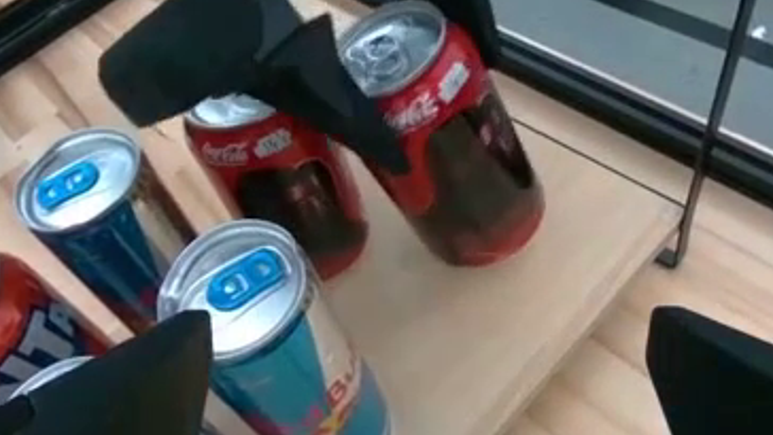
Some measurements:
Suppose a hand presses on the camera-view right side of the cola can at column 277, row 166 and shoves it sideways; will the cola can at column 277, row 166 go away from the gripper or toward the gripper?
Away from the gripper.

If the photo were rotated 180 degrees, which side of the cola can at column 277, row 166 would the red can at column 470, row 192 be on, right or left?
Left.

